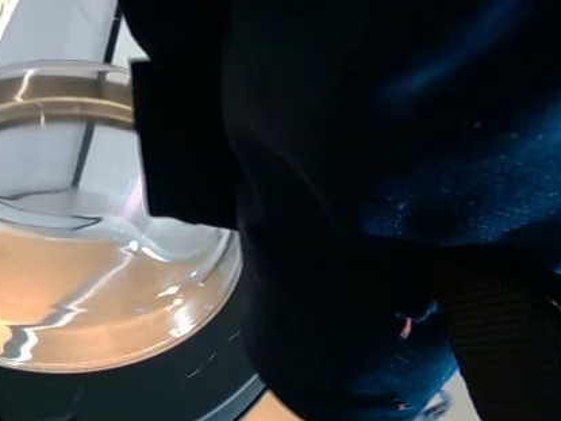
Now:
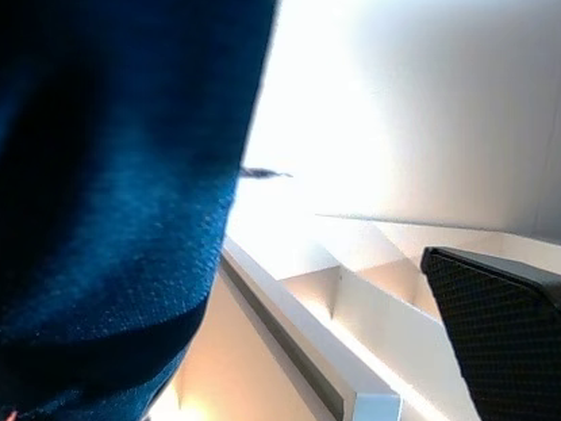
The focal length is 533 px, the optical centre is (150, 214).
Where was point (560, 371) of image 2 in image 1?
on the gripper
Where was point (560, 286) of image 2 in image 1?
on the gripper
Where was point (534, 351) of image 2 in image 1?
on the gripper
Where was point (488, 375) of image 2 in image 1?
on the gripper
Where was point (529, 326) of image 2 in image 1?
on the gripper
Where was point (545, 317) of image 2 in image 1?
on the gripper
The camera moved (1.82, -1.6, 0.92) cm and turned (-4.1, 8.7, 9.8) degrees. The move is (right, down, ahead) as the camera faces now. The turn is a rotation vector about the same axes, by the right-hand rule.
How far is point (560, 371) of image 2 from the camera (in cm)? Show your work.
In image 1: it moves with the camera, so can't triangulate
Estimated depth ≈ 7.3 cm
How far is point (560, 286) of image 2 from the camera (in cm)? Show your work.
In image 1: it moves with the camera, so can't triangulate
Estimated depth ≈ 7.4 cm
